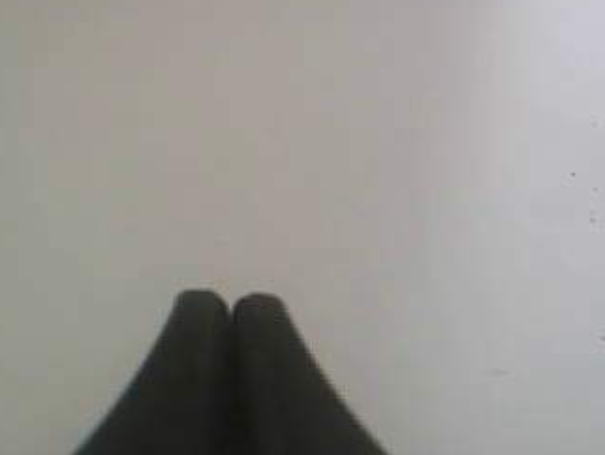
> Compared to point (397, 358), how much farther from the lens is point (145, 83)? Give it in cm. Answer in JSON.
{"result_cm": 12.0}
